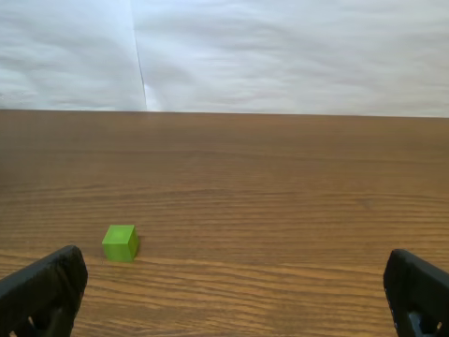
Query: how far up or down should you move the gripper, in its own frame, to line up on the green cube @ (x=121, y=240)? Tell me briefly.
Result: Move 13.4 centimetres down.
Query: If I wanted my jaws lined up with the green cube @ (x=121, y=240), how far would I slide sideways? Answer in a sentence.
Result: With respect to the gripper tips, the lateral displacement of the green cube @ (x=121, y=240) is 11.7 centimetres left.
